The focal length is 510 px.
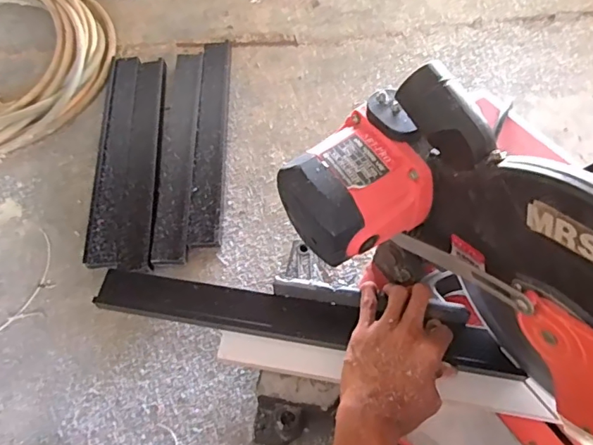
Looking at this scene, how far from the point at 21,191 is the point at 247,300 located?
423 millimetres

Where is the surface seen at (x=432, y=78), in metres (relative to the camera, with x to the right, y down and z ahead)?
(0.101, -0.108, 0.381)

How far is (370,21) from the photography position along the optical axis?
88.9cm

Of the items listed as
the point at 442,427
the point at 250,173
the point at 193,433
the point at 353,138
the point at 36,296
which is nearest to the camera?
the point at 353,138

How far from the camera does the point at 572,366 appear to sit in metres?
0.38

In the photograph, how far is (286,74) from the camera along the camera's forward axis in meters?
0.84

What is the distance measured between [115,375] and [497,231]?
47.6 centimetres

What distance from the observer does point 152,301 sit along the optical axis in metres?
0.55

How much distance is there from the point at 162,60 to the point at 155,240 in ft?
1.12

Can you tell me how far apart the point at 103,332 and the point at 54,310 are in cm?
7.9

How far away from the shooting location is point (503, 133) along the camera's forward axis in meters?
0.47

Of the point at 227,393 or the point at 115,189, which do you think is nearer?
the point at 227,393

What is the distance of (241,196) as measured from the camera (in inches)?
29.12

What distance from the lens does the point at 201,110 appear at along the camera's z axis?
0.80 metres

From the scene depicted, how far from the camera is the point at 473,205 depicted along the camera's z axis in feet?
1.33

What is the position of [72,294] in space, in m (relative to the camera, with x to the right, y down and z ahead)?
(-0.297, 0.096, 0.678)

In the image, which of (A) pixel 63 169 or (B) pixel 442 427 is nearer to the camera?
(B) pixel 442 427

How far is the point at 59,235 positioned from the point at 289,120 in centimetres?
37.8

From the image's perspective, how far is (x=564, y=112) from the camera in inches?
30.55

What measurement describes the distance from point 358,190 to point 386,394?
0.18 m

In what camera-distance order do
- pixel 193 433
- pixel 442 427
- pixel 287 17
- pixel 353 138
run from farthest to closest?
pixel 287 17 → pixel 193 433 → pixel 442 427 → pixel 353 138

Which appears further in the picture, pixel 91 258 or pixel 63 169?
pixel 63 169

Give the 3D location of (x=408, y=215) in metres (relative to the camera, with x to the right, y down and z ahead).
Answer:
(0.097, -0.006, 0.444)
